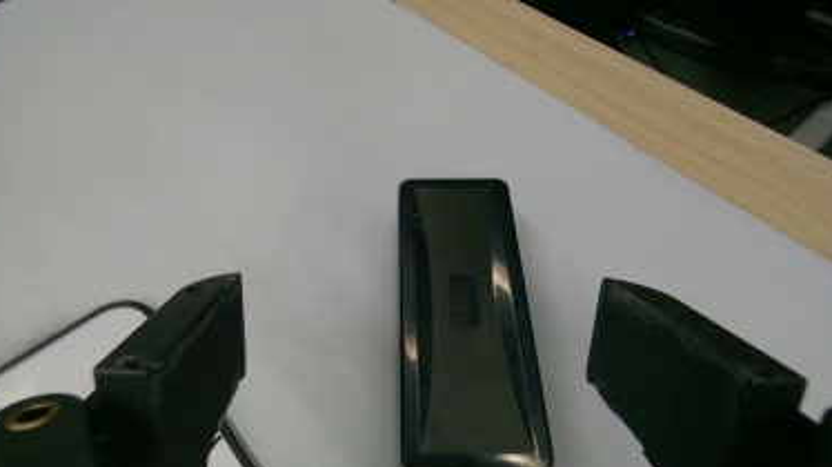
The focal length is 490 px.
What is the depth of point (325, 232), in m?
0.238
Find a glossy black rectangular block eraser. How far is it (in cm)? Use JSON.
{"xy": [474, 430], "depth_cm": 15.9}
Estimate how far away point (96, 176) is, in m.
0.267
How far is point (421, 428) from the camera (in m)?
0.160
